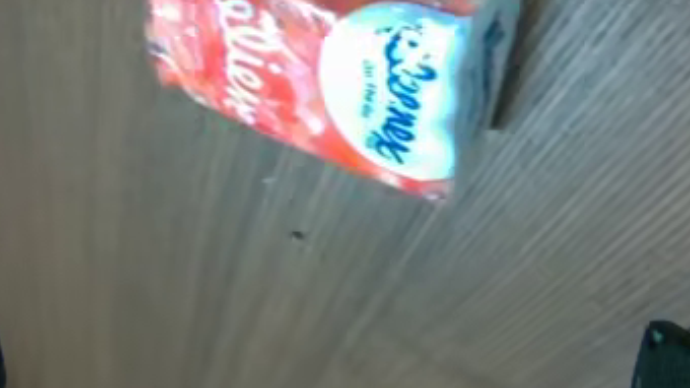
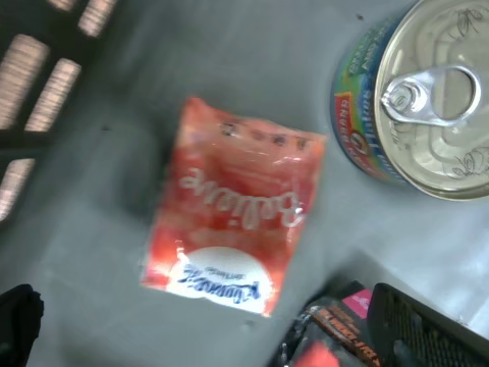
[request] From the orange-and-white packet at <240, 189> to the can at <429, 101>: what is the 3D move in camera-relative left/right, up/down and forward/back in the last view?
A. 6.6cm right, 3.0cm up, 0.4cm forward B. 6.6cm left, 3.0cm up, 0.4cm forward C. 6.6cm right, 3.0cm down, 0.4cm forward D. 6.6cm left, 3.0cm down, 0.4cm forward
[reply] A
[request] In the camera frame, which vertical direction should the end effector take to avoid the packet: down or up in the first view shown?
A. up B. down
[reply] B
